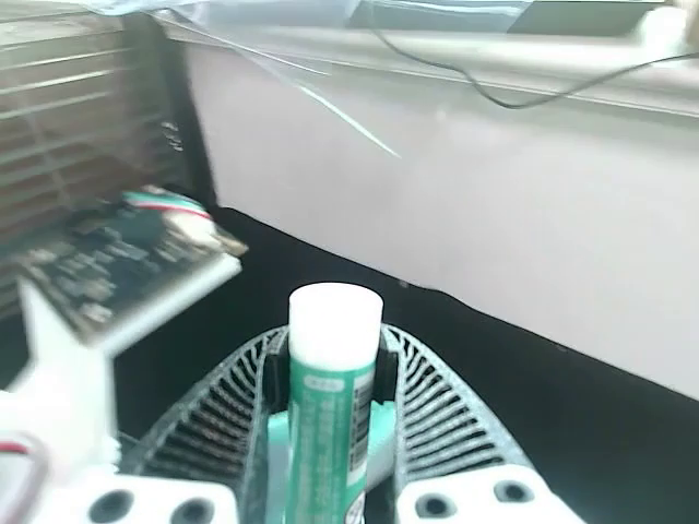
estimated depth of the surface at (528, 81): 35.6 centimeters.
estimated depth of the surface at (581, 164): 37.3 centimeters.
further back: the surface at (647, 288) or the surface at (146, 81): The surface at (146, 81).
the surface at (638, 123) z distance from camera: 33.3 centimeters.
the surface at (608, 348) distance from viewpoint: 45.1 centimeters.
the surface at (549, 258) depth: 43.8 centimeters.
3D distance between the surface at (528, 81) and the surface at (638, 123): 7.9 centimeters.
